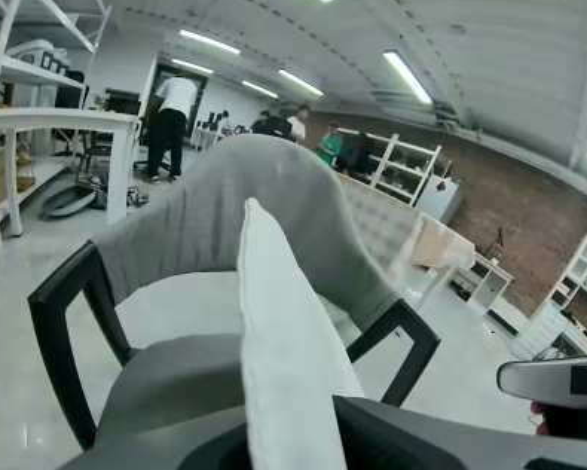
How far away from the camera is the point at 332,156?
179.25 inches

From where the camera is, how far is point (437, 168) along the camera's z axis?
13.180 ft

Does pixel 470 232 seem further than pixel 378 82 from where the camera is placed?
No

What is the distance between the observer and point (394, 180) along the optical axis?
4499 mm

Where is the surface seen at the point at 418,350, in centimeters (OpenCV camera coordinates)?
(20.7, 18.4, 30.5)

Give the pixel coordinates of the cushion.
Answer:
[283,372]

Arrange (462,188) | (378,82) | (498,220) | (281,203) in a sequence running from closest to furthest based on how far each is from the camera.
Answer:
(281,203), (498,220), (462,188), (378,82)

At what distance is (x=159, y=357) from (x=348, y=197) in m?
0.928

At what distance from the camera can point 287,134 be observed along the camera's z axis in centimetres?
274.1

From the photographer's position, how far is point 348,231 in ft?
1.537

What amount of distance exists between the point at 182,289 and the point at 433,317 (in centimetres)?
236.3

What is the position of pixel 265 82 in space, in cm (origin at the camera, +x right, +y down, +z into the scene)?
(-83.0, -429.0, 603.2)

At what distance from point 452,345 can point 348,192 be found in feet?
5.887

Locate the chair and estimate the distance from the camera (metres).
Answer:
(176, 246), 0.378 metres

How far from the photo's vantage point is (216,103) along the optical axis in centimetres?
615.0

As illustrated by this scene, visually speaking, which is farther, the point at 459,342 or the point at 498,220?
the point at 498,220

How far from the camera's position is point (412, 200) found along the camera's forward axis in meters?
3.915

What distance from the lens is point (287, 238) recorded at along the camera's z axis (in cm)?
47.9

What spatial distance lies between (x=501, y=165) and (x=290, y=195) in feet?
15.516
